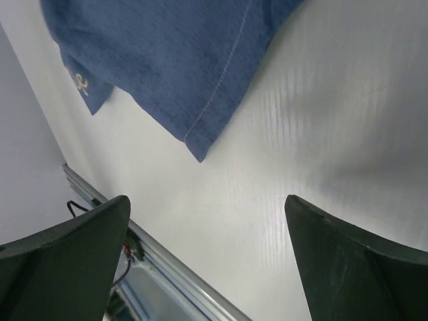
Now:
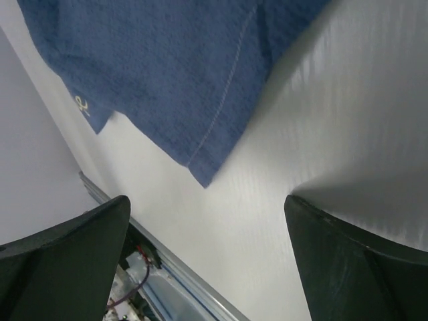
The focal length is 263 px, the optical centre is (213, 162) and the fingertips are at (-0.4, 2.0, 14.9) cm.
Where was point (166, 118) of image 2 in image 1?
[167, 93]
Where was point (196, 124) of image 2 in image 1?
[197, 98]
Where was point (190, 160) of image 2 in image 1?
[188, 132]
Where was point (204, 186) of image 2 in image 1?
[199, 159]
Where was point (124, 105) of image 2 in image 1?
[127, 80]
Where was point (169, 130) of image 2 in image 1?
[169, 104]
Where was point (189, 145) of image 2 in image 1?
[188, 118]
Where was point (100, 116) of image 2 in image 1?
[98, 95]
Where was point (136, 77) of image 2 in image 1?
[142, 53]
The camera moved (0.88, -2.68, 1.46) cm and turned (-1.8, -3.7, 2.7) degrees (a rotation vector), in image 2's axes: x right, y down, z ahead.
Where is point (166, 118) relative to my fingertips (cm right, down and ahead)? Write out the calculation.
In image 1: (167, 93)
Lens distortion: small
Without the rotation = (167, 93) rotated by (1.8, 3.7, -2.7) degrees = (181, 87)
Shift in y = 87 - 118 = -31 px
Pixels from centre = 87 - 162 = -75 px
Depth = (focal length · move down - pixels from centre · move ahead) / shift = (263 · (-2.68) - (-75) · 1.46) / (-31) = (-704.84 - (-109.5)) / (-31) = -595.34 / (-31) = 19.2 cm
Right of the camera = (x - centre x) · depth / focal length = (166 - 213) · 19.2 / 263 = -3.4 cm
Down from the camera = (y - centre y) · depth / focal length = (118 - 162) · 19.2 / 263 = -3.2 cm
Offset = (right, down, depth) - fingertips = (-3.4, -3.2, 19.2) - (-0.4, 2.0, 14.9) = (-3.0, -5.2, 4.3) cm
Between the fingers? no
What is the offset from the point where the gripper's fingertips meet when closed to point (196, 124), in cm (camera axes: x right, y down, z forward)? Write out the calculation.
In image 1: (197, 98)
Lens distortion: small
Without the rotation = (197, 98) rotated by (1.8, 3.7, -2.7) degrees = (211, 90)
Shift in y = 90 - 124 = -34 px
Pixels from centre = 90 - 162 = -72 px
Depth = (focal length · move down - pixels from centre · move ahead) / shift = (263 · (-2.68) - (-72) · 1.46) / (-34) = (-704.84 - (-105.12)) / (-34) = -599.72 / (-34) = 17.6 cm
Right of the camera = (x - centre x) · depth / focal length = (196 - 213) · 17.6 / 263 = -1.1 cm
Down from the camera = (y - centre y) · depth / focal length = (124 - 162) · 17.6 / 263 = -2.5 cm
Offset = (right, down, depth) - fingertips = (-1.1, -2.5, 17.6) - (-0.4, 2.0, 14.9) = (-0.7, -4.5, 2.7) cm
Between the fingers? no
